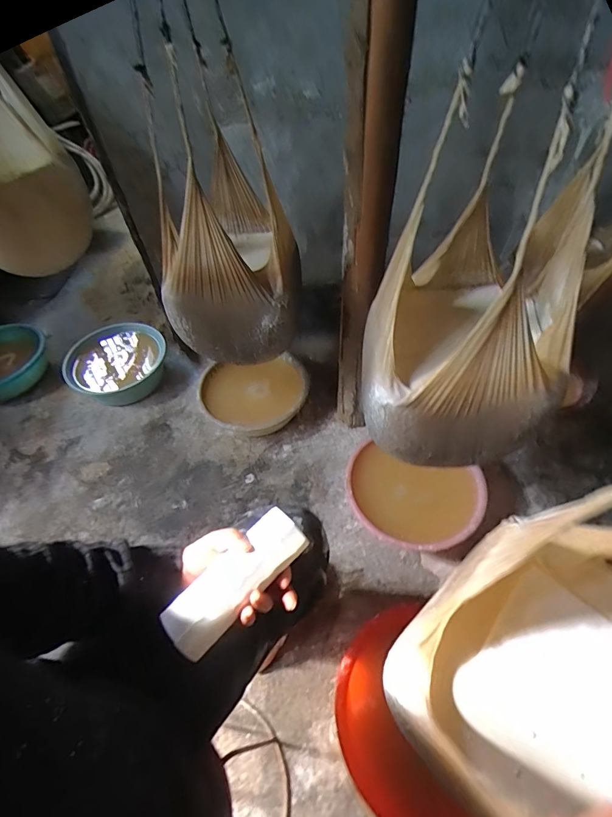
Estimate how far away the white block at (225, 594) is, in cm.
46.7
